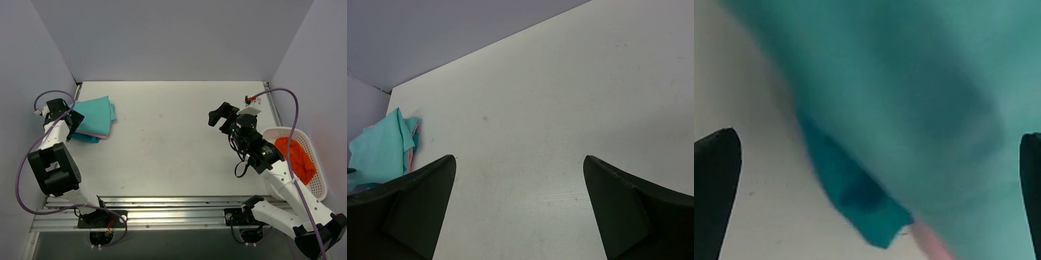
So how far is the spot at pixel 932,143 from the turquoise t-shirt near 850,200? Measure in mm. Leave out the unit.

53

What's the camera depth reading for the turquoise t-shirt near 850,200? Measure in mm. Leave out the unit.

230

Which is nearest the camera out of the spot at pixel 714,239 and the spot at pixel 891,52?

spot at pixel 714,239

the spot at pixel 706,132 vs the spot at pixel 932,143, which is further away

spot at pixel 706,132

What is the direct line distance between the spot at pixel 706,132 and the spot at pixel 714,239? Measure in mm. Leave out the unit.

107

Report the depth value at the spot at pixel 705,32. Measure in mm. Leave out the unit.

219

Report the depth value at the spot at pixel 769,128. Measure in mm. Leave out the unit.

239

